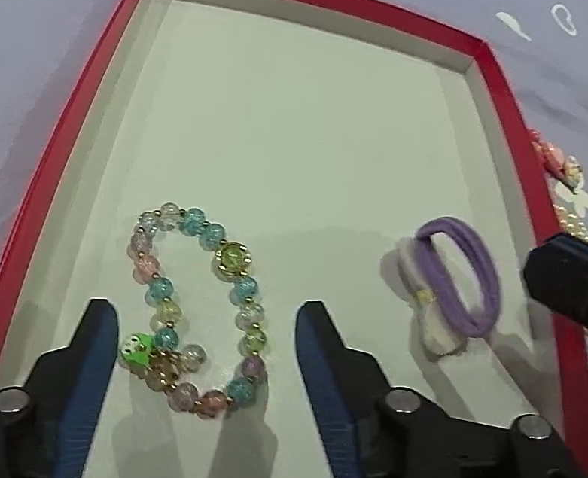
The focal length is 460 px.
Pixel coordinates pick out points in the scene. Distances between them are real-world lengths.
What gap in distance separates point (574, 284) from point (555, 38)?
349 mm

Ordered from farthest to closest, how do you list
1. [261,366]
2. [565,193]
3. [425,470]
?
1. [565,193]
2. [261,366]
3. [425,470]

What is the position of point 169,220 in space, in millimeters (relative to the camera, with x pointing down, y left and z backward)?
(-6, 45, -164)

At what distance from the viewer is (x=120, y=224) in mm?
157

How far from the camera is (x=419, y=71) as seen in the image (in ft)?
0.860

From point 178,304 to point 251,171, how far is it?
0.066 metres

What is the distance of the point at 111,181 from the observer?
16.4cm

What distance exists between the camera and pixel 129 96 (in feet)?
0.608

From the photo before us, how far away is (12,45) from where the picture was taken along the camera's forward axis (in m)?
0.164

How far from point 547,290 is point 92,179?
0.540ft

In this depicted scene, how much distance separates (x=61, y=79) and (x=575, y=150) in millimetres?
329

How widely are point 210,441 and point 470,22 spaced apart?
31.9 centimetres

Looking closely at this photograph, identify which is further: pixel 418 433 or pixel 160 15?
pixel 160 15

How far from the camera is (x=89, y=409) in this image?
83 millimetres

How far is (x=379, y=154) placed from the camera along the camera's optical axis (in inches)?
8.53

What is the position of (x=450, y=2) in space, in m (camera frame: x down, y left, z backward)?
(-0.170, -0.125, -0.303)

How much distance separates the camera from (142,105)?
186 millimetres

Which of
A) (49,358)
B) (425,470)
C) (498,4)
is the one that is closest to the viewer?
(425,470)

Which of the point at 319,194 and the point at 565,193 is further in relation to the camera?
the point at 565,193

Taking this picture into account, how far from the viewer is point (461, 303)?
0.171 meters

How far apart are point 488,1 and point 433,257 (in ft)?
0.896

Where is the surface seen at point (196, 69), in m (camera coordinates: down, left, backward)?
(-0.080, 0.045, -0.207)

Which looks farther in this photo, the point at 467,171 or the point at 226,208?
the point at 467,171
